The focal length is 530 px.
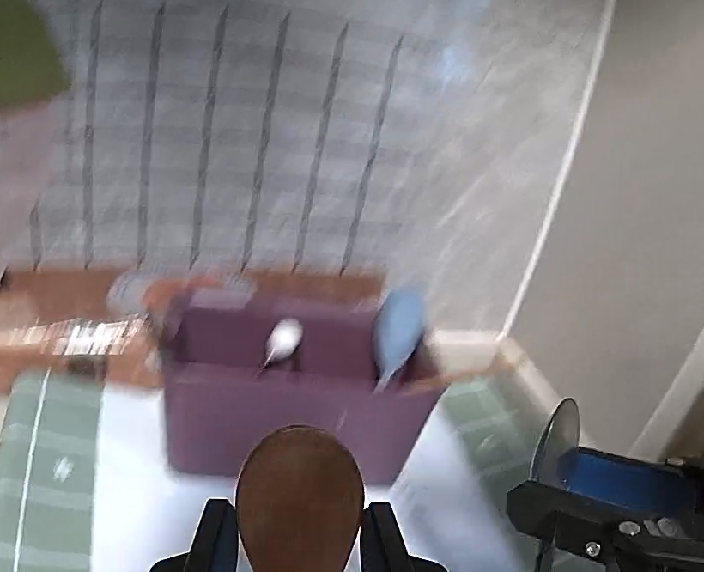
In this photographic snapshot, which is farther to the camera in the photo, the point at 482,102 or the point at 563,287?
the point at 563,287

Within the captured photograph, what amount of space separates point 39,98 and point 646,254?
0.444 metres

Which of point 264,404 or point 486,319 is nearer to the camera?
point 264,404

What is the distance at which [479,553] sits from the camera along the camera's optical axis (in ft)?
1.136

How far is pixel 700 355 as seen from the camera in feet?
1.046

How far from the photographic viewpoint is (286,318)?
383 millimetres

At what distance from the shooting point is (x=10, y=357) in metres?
0.358

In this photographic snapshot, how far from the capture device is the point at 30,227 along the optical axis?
0.331m

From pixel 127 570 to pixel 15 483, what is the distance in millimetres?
100

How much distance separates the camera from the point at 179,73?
31.9 centimetres

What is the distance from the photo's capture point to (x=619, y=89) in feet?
1.259

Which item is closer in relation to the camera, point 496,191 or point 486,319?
point 496,191

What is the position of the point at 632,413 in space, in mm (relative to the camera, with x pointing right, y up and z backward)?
(221, -89, -364)

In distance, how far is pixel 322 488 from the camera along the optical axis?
0.115m

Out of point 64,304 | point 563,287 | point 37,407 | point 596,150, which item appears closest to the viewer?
point 37,407

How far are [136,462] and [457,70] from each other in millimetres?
379

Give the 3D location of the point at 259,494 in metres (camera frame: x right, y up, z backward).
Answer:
(-0.021, -0.048, -0.115)

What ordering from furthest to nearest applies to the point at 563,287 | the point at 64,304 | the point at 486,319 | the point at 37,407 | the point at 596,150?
the point at 486,319 > the point at 563,287 > the point at 596,150 > the point at 64,304 > the point at 37,407

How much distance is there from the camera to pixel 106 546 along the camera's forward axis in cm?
27.8

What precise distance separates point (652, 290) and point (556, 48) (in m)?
0.208

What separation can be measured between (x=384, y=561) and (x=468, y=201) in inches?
14.95

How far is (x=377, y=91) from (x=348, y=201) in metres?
0.089

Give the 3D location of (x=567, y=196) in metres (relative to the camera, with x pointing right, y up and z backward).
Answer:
(0.195, 0.086, -0.450)
